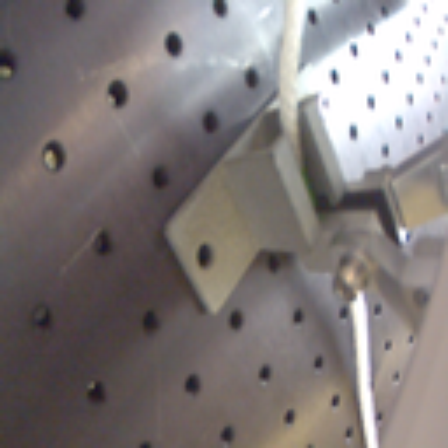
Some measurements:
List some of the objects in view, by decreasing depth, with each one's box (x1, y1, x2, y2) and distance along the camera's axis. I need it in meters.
1. gray metal bracket: [168, 108, 318, 312]; 0.122 m
2. white rod: [280, 0, 304, 164]; 0.115 m

